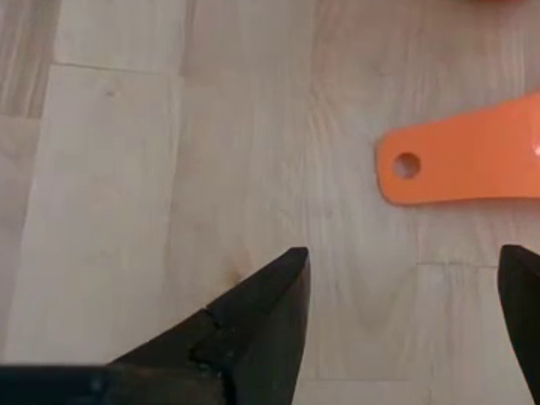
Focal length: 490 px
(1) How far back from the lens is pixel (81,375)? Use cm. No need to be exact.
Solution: 4cm
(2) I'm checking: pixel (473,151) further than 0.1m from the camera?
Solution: Yes
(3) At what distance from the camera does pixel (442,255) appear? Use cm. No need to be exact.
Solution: 18cm
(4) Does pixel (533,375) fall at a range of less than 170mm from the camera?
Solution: Yes
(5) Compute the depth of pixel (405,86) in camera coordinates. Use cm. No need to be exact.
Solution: 19cm
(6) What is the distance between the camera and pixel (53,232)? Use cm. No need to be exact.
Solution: 18cm
